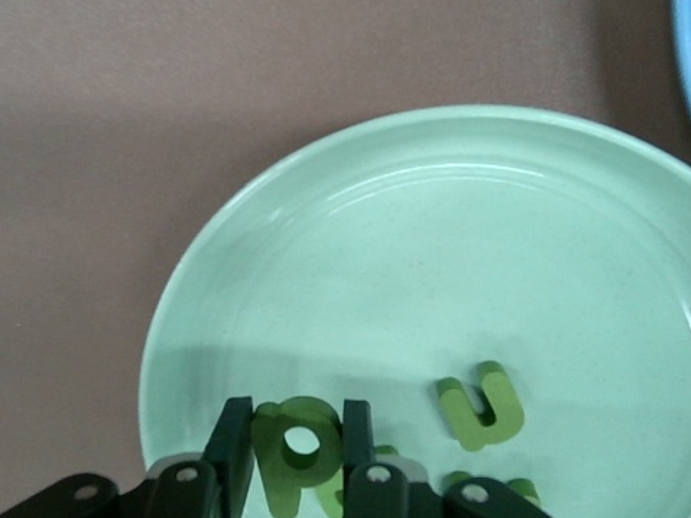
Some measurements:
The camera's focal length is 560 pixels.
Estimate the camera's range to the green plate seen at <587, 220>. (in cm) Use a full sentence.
Looking through the camera, the green plate seen at <587, 220> is about 16.8 centimetres away.
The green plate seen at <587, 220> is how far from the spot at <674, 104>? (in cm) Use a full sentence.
The vector from the spot at <674, 104> to the green plate seen at <587, 220> has a length of 4.2 centimetres.
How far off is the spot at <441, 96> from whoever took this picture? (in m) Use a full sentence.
In camera coordinates, the spot at <441, 96> has a depth of 0.169 metres.
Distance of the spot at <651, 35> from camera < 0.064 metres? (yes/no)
no
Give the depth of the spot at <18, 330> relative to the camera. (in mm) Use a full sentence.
In camera coordinates, the spot at <18, 330> has a depth of 203 millimetres.
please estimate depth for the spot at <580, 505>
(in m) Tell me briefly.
The spot at <580, 505> sits 0.194 metres from the camera.
